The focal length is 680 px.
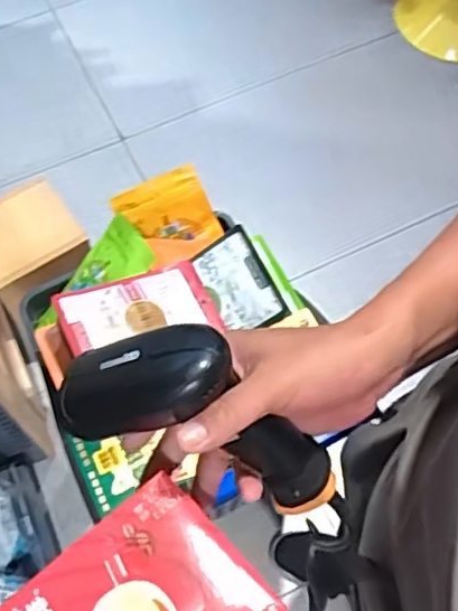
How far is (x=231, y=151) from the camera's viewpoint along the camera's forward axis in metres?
1.903

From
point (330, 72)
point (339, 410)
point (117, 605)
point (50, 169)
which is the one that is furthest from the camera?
point (330, 72)

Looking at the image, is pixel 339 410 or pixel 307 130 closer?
pixel 339 410

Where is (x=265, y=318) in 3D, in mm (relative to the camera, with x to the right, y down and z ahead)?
(46, 15, 860)

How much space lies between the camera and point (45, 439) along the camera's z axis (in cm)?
143.6

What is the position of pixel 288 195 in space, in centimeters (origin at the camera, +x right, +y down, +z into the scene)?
(17.0, -32.2, 195.6)

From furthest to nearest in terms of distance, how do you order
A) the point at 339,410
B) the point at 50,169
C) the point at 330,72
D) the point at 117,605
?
1. the point at 330,72
2. the point at 50,169
3. the point at 339,410
4. the point at 117,605

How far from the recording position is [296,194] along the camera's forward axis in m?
1.959

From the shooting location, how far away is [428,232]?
167.4 cm

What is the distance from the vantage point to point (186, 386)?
1.178ft

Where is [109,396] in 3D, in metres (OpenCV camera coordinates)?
(-0.066, 0.049, 0.370)

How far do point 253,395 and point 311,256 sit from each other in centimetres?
163.7

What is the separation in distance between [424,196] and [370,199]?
0.520 ft

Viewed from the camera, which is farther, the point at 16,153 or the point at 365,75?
the point at 365,75

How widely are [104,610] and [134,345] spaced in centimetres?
13.6

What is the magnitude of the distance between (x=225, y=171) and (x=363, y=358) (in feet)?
5.206

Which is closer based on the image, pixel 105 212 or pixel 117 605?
pixel 117 605

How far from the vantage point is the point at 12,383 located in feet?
3.995

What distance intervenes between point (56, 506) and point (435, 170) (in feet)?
4.544

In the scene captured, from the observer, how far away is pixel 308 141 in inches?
76.29

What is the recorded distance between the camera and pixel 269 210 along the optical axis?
1.954m

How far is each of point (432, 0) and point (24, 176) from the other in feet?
4.101

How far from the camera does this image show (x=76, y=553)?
0.356 meters
